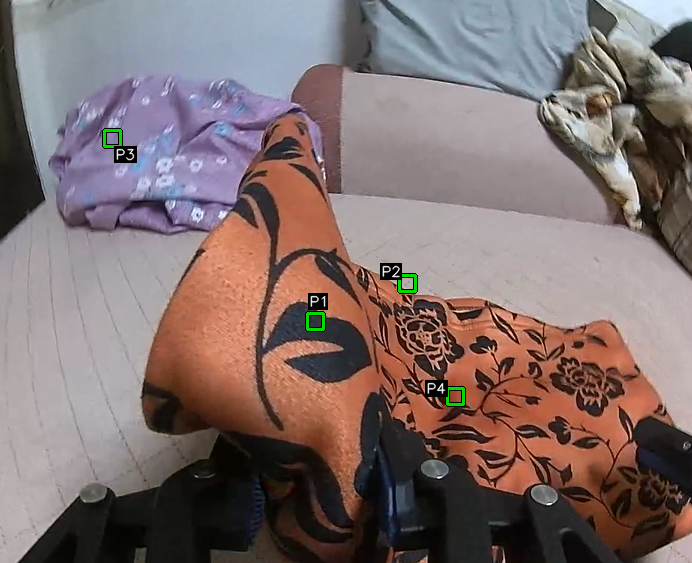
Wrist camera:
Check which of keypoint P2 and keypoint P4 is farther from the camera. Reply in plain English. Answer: Keypoint P2 is deeper.
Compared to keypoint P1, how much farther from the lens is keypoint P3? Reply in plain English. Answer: 20.2 in farther.
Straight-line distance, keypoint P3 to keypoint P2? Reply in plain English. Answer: They're about 24.8 in apart.
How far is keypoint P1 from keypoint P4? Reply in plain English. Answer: Close to 8.7 in.
